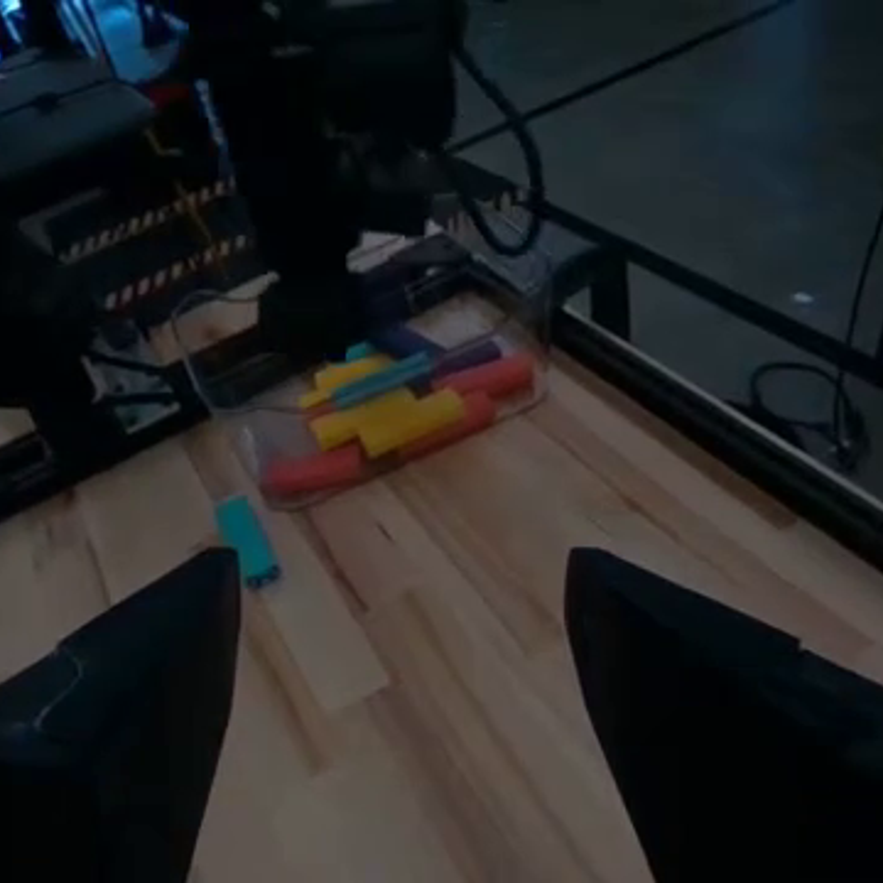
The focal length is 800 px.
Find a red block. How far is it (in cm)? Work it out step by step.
Pixel: (312, 474)
Opposite edges: (264, 482), (363, 461)
Apparent size = √((363 - 264)² + (482 - 461)²) = 101 px
Real size ≈ 7.3 cm
Depth = focal length × real size / apparent size = 800 × 7.3 / 101 = 57.8 cm
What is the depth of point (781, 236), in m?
2.112
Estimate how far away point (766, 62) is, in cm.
292.8
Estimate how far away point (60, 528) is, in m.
0.621
